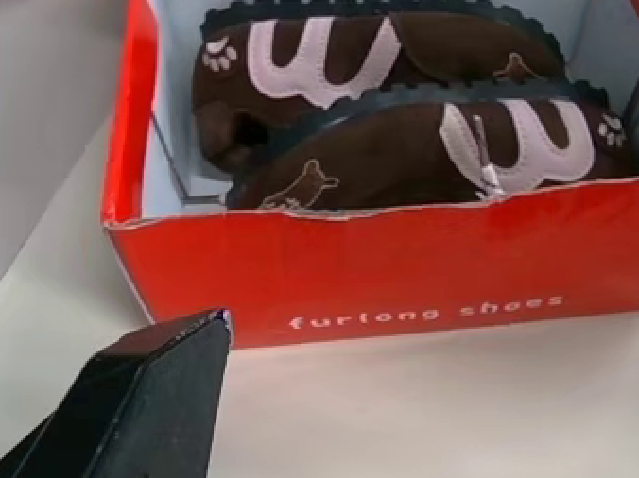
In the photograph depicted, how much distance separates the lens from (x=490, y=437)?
0.802ft

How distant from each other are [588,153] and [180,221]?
0.13m

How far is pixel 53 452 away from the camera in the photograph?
67 millimetres

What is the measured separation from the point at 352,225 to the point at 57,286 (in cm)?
13.8

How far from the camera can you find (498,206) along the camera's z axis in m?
0.20

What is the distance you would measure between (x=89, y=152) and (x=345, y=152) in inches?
5.68

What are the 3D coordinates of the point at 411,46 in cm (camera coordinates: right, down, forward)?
(3.2, -6.6, 26.2)

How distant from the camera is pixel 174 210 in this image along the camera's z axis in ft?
0.91

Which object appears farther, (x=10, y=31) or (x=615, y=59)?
(x=10, y=31)

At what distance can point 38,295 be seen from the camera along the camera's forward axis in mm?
294

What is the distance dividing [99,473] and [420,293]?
18.6 centimetres

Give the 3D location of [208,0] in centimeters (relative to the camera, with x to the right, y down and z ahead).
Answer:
(-4.1, -9.0, 30.1)

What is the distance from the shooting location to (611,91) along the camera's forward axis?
11.06 inches

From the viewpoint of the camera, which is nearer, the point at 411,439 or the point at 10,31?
the point at 411,439

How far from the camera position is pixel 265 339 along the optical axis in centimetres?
26.3

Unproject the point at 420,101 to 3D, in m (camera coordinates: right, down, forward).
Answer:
(0.031, -0.042, 0.229)

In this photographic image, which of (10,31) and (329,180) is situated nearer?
(329,180)

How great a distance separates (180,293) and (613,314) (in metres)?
0.15

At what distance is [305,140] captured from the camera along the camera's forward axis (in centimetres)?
23.0

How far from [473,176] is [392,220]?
0.04m

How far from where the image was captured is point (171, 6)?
0.30 meters
